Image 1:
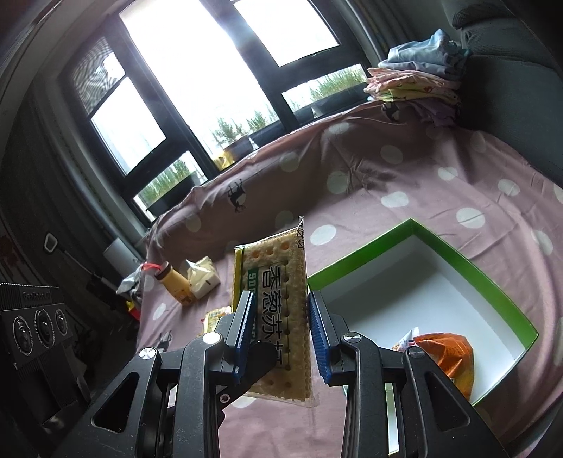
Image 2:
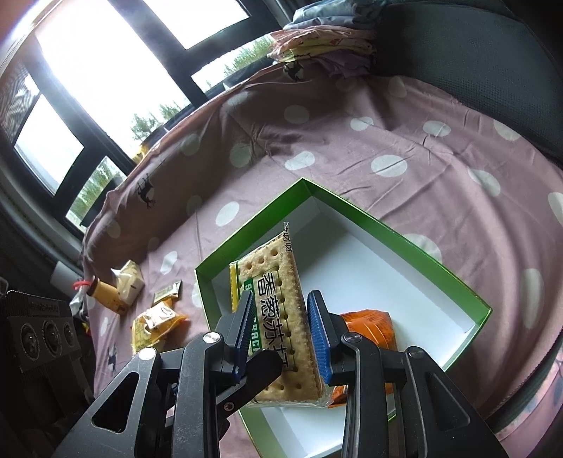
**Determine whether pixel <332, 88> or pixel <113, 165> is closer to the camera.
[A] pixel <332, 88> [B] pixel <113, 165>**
A

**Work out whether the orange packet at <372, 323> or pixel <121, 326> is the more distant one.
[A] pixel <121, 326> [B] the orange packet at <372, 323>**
A

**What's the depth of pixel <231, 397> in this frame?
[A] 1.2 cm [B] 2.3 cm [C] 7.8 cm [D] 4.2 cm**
C

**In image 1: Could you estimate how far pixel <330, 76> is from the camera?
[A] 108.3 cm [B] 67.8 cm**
A

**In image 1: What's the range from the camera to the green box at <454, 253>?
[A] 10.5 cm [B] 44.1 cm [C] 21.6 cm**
C

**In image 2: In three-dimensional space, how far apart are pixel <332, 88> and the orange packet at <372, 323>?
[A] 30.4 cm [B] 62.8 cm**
B

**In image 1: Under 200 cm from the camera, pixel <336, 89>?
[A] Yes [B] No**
A

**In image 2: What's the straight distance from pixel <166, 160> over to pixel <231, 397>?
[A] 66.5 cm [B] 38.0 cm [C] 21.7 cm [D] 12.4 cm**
A

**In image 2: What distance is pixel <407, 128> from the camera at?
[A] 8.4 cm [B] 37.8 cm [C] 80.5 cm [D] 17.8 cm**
B

